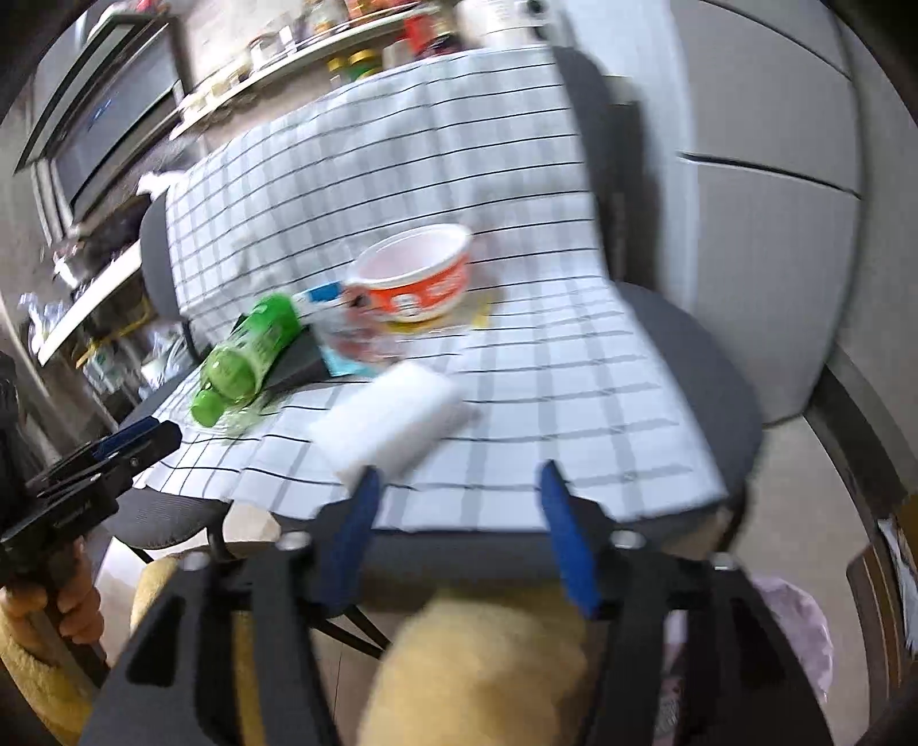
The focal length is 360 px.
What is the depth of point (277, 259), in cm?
44.5
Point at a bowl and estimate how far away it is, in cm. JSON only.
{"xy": [412, 275], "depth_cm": 34.1}
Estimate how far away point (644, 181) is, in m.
0.462
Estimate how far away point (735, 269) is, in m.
0.397
